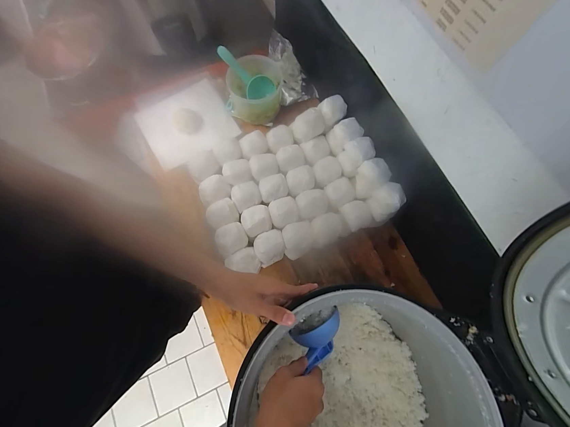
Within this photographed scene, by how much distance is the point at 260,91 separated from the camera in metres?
0.763

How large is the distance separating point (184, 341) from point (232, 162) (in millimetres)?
1044

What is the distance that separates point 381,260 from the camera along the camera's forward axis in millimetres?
715

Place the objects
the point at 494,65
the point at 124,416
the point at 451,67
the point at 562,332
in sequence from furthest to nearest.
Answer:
the point at 124,416
the point at 451,67
the point at 494,65
the point at 562,332

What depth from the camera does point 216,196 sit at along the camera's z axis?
0.673 meters

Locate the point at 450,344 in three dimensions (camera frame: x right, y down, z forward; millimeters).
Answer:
(239, 190, 355)

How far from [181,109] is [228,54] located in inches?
9.39

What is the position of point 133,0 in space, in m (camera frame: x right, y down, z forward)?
(-0.391, -0.548, 0.630)

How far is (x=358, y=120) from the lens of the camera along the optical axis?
2.208 feet

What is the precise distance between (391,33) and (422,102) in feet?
0.469

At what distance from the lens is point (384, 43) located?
0.489m

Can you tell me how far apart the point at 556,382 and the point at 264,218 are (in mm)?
549

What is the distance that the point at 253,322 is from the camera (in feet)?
2.035

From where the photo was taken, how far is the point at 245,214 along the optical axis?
638 millimetres

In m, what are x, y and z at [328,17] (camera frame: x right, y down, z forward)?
(0.108, -0.491, 0.614)

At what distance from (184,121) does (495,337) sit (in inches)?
35.51

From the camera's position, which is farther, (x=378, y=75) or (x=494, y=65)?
(x=378, y=75)

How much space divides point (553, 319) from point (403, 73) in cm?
44.6

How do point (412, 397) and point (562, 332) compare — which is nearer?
point (562, 332)

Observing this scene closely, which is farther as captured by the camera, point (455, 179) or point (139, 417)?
point (139, 417)

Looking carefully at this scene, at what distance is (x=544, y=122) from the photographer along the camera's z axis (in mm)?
367

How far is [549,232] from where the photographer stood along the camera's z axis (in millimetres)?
250

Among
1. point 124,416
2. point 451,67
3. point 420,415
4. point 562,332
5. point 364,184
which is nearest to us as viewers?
point 562,332
